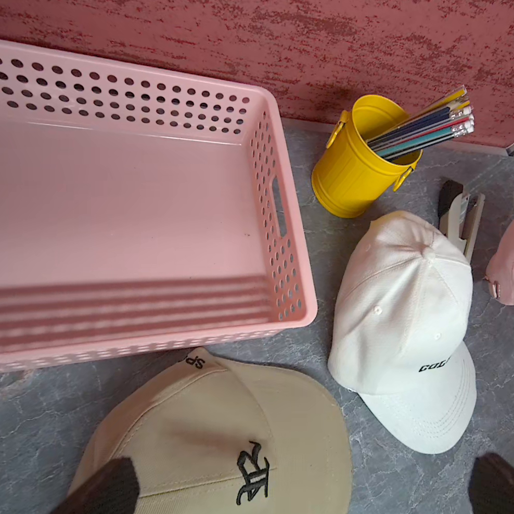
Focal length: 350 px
**how far from the pink basket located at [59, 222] are the gripper tips right now
a) 35 centimeters
b) 16 centimeters
c) 75 centimeters**
a

**Which direction and how far sideways to align the fingertips with the tan cap?
a) right 6 centimeters
b) left 6 centimeters**
b

**How far to go forward till I'm level with the tan cap?
a) 14 centimeters
b) 3 centimeters
c) 29 centimeters
d) 6 centimeters**
a

